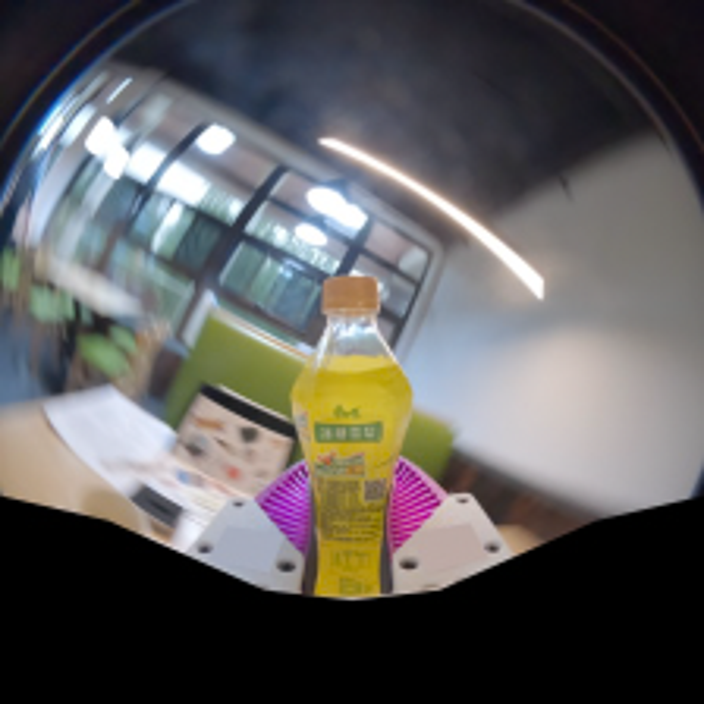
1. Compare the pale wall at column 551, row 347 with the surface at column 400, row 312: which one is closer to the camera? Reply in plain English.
For the pale wall at column 551, row 347 versus the surface at column 400, row 312, closer to the camera is the pale wall at column 551, row 347.
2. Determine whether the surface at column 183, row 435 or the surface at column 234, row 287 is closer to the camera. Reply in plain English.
Looking at the surface at column 183, row 435 and the surface at column 234, row 287, the camera sits closer to the surface at column 183, row 435.
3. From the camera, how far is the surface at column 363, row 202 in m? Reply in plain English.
From the lens, the surface at column 363, row 202 is about 3.0 m away.
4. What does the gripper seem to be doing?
Gripping or picking up a bottle
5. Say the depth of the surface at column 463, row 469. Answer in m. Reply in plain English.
The estimated depth of the surface at column 463, row 469 from the camera is 1.2 m.
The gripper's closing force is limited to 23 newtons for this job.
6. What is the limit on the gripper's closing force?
The closing force is limited to 23 newtons.
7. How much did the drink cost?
The photo doesn't show a price, so I can't tell.
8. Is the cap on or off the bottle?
The cap is on the bottle.
